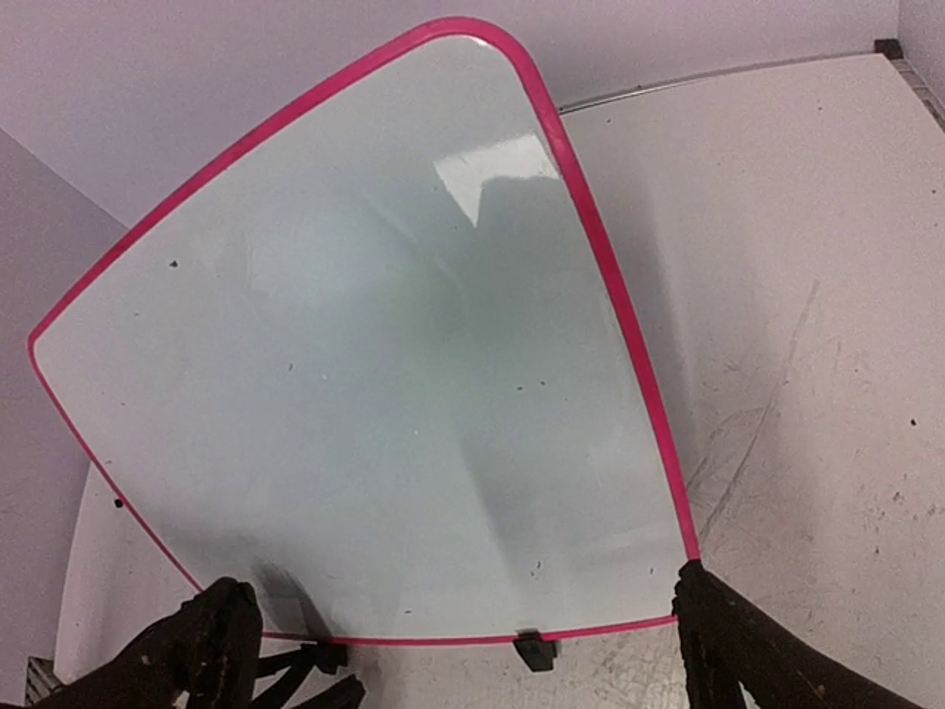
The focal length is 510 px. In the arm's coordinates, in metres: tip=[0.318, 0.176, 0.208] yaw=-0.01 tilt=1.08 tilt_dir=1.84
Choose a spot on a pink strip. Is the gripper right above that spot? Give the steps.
Pink strip: at (454, 25)
Going straight down, the gripper lands at: (623, 615)
Offset right in the image ≈ 0.018 m (as if seen from straight overhead; perspective puts the point's pixel left of the landing spot)
Offset up in the image ≈ 0.148 m
Image right, in the arm's axes = (cos(yaw), sin(yaw)) = (cos(-0.01), sin(-0.01)) = (1.000, -0.010)
Image up, in the arm's axes = (-sin(yaw), cos(yaw)) = (0.010, 1.000)
Move = offset right × image right + offset up × image up = 0.018 × (1.000, -0.010) + 0.148 × (0.010, 1.000) = (0.019, 0.148) m
Target = tip + move = (0.318, 0.176) + (0.019, 0.148) = (0.337, 0.324) m
Length of the move = √(0.019² + 0.148²) = 0.149 m
Lined up (within 0.02 m)? 0.149 ≥ 0.02, so no
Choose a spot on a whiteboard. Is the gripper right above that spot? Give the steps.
Whiteboard: at (359, 383)
Going straight down, the gripper lands at: (623, 615)
Offset right in the image ≈ -0.069 m
Offset up in the image ≈ 0.089 m
Image right, in the arm's axes = (cos(yaw), sin(yaw)) = (cos(-0.01), sin(-0.01)) = (1.000, -0.010)
Image up, in the arm's axes = (-sin(yaw), cos(yaw)) = (0.010, 1.000)
Move = offset right × image right + offset up × image up = -0.069 × (1.000, -0.010) + 0.089 × (0.010, 1.000) = (-0.068, 0.090) m
Target = tip + move = (0.318, 0.176) + (-0.068, 0.090) = (0.250, 0.266) m
Length of the move = √((-0.068)² + 0.090²) = 0.113 m
Lined up (within 0.02 m)? 0.113 ≥ 0.02, so no
